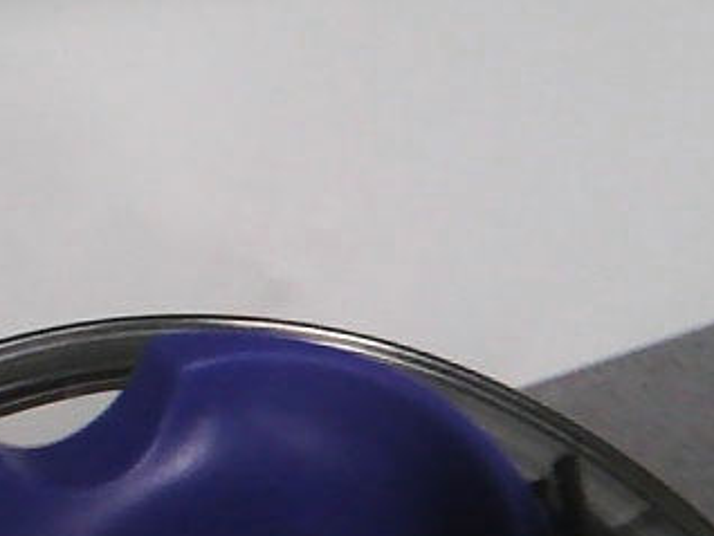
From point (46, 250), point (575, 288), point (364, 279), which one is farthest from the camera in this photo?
point (575, 288)

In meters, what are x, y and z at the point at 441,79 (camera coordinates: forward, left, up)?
(0.459, -0.034, 0.078)

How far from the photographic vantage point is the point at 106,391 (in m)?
0.197

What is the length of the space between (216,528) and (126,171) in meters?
0.301

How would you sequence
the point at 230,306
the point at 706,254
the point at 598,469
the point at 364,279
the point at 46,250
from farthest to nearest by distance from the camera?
the point at 706,254
the point at 364,279
the point at 230,306
the point at 46,250
the point at 598,469

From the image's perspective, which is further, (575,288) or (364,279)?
(575,288)

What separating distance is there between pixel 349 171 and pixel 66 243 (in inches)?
4.82

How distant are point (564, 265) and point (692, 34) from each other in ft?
0.399

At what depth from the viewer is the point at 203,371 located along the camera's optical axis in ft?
0.383

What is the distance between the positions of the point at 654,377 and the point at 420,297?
0.156 meters

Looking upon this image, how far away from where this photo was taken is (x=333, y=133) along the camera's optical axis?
441 mm

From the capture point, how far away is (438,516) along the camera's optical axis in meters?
0.109

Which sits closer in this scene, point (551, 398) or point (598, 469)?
point (598, 469)

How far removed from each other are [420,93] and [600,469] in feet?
0.916

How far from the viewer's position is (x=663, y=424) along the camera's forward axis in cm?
56.2

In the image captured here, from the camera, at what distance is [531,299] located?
556 mm

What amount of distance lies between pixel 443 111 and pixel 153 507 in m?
0.375

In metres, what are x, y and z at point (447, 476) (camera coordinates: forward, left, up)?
(0.111, -0.009, -0.020)

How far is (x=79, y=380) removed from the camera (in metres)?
0.193

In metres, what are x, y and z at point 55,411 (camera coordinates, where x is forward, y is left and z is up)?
(0.197, 0.055, -0.026)

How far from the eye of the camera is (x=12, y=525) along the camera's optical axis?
0.325 feet

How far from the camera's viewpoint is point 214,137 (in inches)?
16.15
